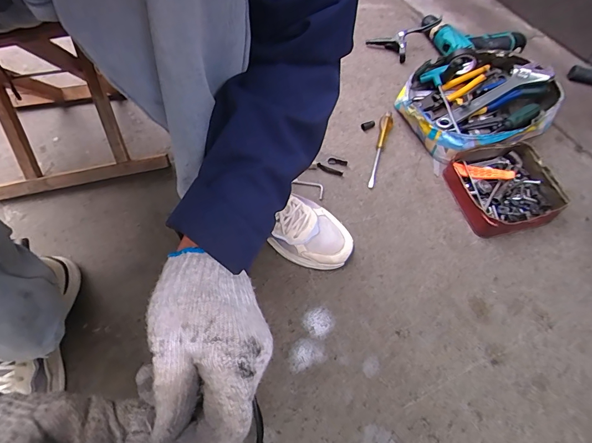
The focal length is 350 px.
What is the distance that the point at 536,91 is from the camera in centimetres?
74.4

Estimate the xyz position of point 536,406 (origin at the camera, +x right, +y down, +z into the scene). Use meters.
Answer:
(0.326, 0.250, 0.474)

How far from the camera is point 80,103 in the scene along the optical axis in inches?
29.58

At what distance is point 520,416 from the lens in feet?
1.536

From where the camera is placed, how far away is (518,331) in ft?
1.711

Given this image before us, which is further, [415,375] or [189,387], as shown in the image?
[415,375]

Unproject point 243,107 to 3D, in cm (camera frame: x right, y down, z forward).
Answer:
(-4.1, -9.0, 27.6)

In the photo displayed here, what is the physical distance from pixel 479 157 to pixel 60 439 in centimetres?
74.8

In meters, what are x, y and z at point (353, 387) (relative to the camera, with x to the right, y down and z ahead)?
(0.080, 0.232, 0.489)

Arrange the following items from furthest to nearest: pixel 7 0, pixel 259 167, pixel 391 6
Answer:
pixel 391 6
pixel 7 0
pixel 259 167

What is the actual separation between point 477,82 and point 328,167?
401mm

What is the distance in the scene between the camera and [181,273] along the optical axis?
0.249m

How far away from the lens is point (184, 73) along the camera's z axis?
9.78 inches

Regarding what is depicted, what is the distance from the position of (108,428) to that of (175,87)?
263 millimetres

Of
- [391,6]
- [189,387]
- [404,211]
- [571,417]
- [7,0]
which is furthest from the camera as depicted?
[391,6]

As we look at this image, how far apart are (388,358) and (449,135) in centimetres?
42.3

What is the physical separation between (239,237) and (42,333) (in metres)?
0.280

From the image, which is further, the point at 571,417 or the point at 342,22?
the point at 571,417

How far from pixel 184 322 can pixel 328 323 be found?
0.338 m

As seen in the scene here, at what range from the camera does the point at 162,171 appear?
654mm

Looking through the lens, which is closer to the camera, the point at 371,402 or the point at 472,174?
the point at 371,402

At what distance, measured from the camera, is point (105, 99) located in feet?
1.976

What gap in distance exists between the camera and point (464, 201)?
62.7cm
